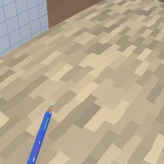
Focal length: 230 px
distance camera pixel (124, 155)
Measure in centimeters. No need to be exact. Around 24 centimeters.
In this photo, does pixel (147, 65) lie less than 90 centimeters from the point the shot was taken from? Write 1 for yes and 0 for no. 1
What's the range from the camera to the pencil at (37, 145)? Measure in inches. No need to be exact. Around 9 inches.
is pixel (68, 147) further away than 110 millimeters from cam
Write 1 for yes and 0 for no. 1
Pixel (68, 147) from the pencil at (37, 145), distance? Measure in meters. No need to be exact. Around 0.03 meters.
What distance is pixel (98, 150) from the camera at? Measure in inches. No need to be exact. Around 10 inches.
